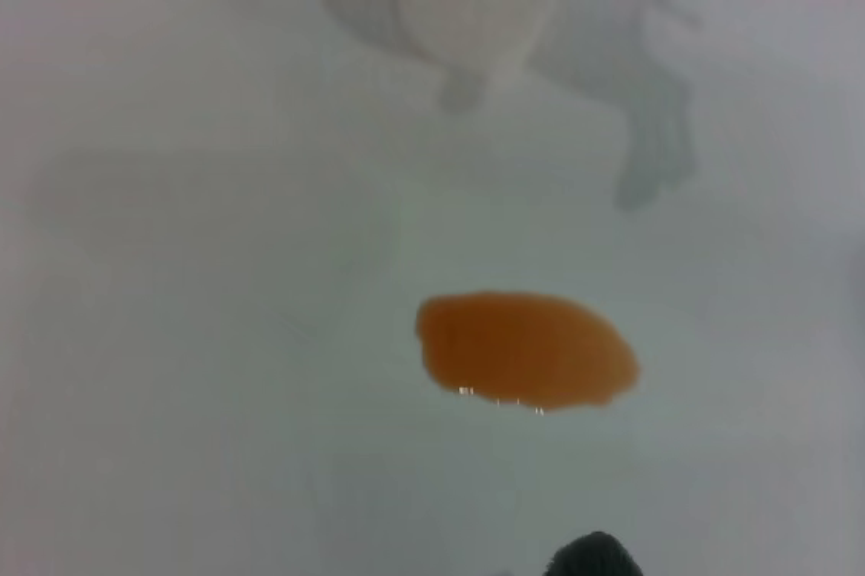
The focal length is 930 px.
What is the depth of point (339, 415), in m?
0.250
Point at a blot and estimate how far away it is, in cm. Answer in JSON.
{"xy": [536, 351], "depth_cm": 27.6}
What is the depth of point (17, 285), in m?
0.249
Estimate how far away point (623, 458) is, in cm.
26.4
